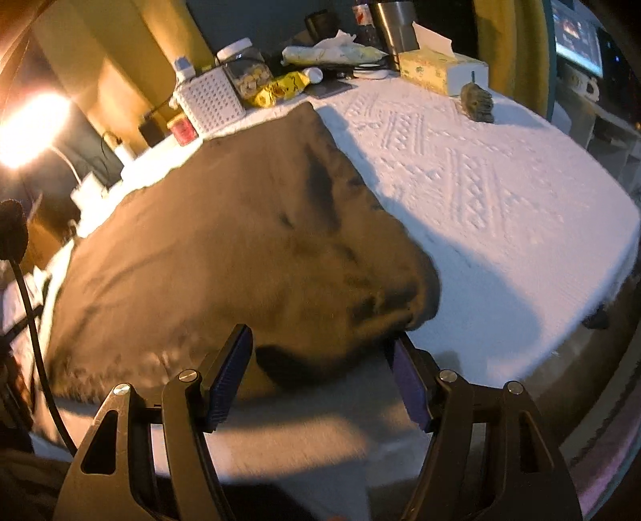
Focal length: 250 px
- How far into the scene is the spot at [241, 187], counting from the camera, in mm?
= 221
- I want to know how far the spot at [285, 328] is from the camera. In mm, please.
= 129
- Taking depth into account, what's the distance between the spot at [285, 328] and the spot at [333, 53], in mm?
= 439
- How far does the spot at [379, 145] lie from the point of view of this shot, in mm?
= 212
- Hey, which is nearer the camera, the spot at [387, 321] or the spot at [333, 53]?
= spot at [387, 321]
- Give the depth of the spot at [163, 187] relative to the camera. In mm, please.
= 295
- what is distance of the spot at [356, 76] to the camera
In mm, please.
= 345
